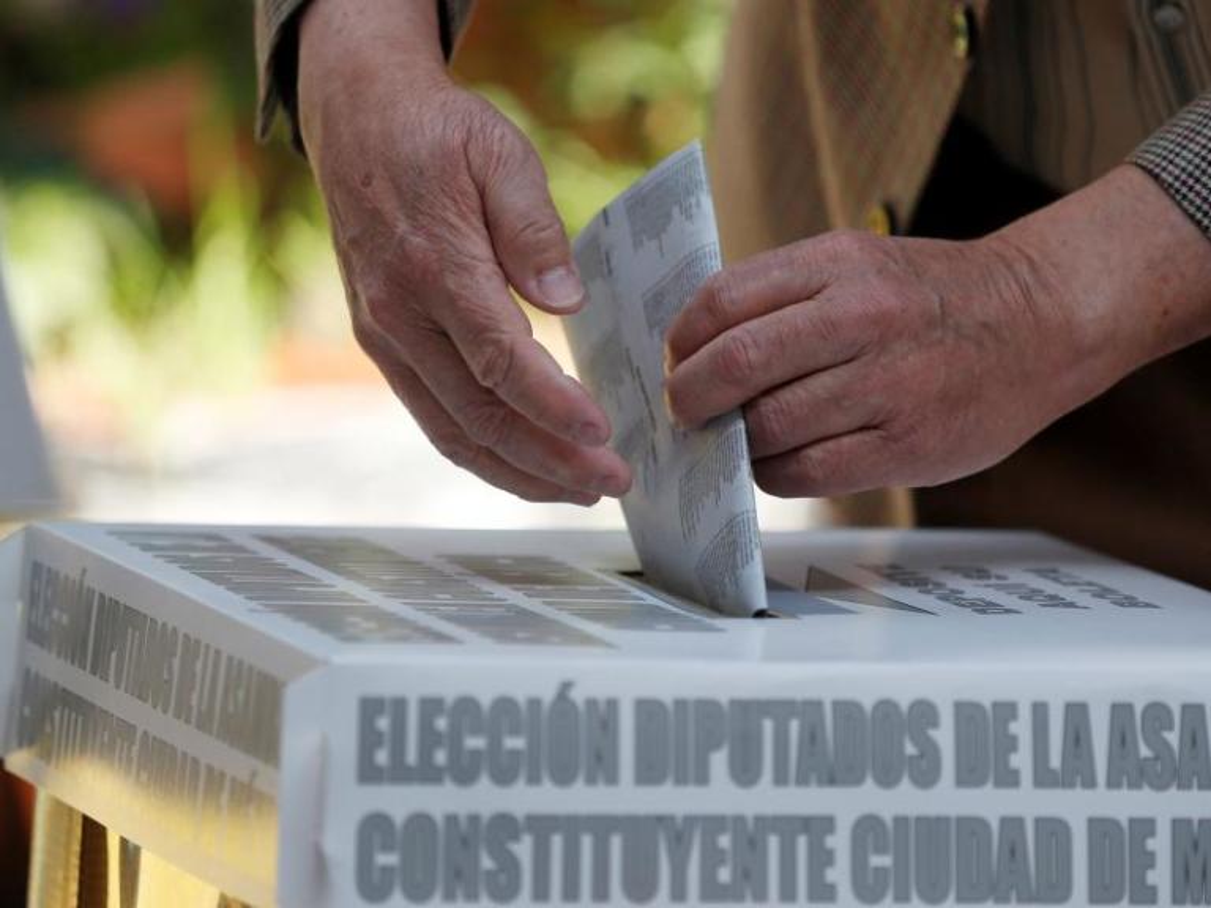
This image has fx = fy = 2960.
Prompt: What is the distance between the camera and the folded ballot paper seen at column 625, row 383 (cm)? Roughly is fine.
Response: 100

